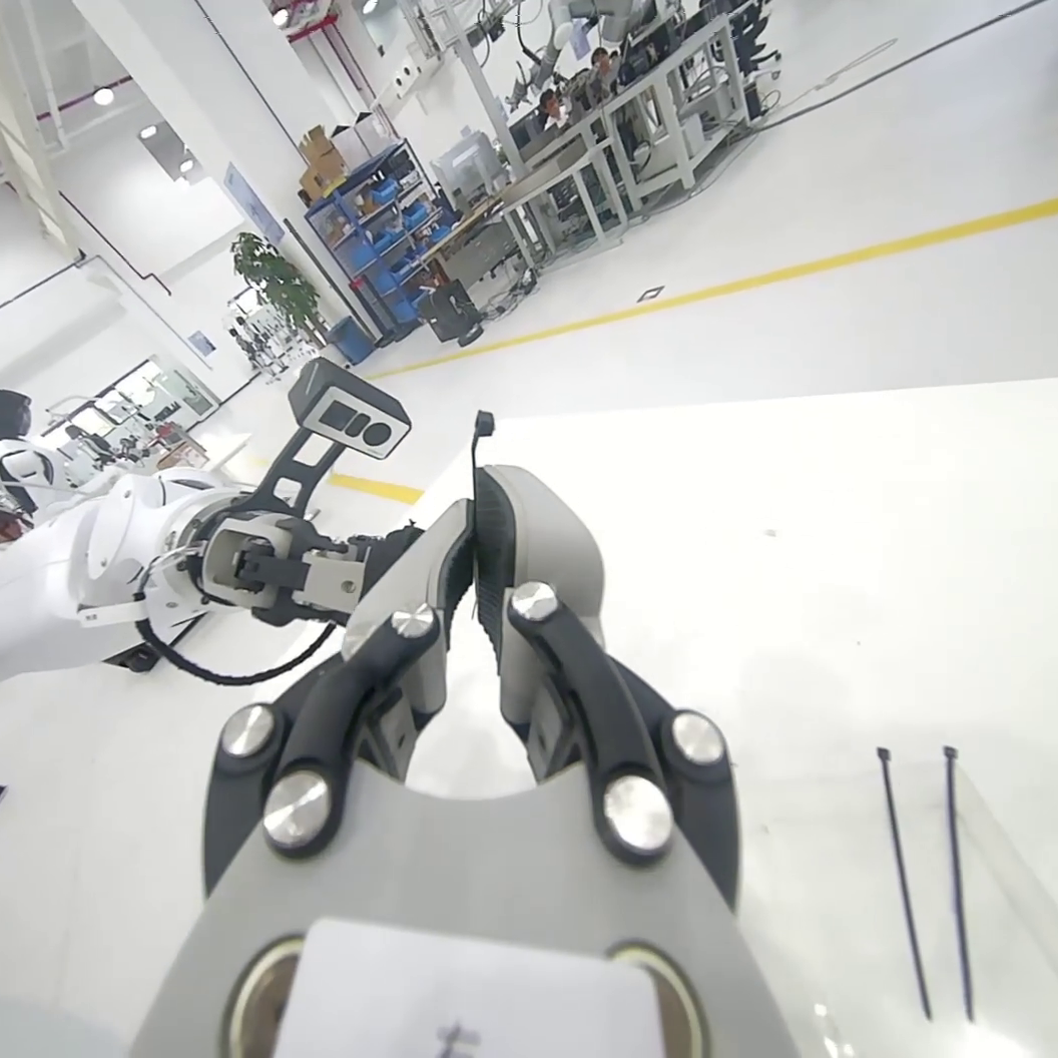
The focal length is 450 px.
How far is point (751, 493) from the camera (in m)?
0.407
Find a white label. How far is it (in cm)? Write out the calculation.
Position in the image: (374, 990)
Opposite edges: (293, 988), (653, 988)
Apparent size = 653 - 293 = 360 px
Actual size ≈ 3.6 cm
Depth = focal length × actual size / apparent size = 450 × 3.6 / 360 = 4.5 cm
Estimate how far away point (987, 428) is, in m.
0.336
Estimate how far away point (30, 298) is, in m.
5.573
